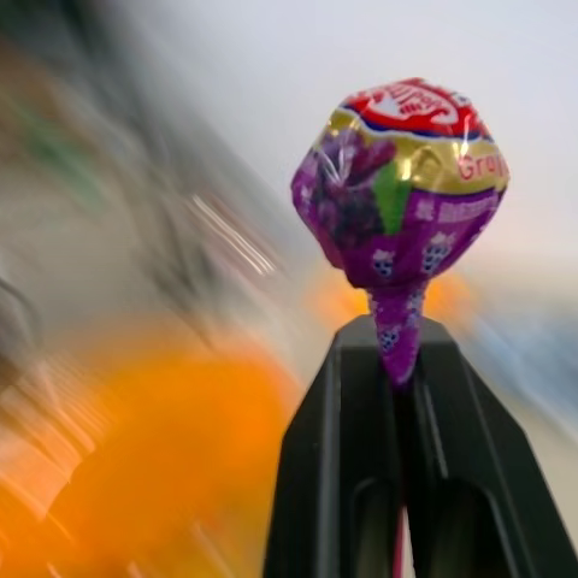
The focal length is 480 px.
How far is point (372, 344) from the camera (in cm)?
7.6
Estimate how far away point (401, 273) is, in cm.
6.6
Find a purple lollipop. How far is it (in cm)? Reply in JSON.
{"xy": [399, 199], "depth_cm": 6.3}
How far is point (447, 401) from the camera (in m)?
0.066
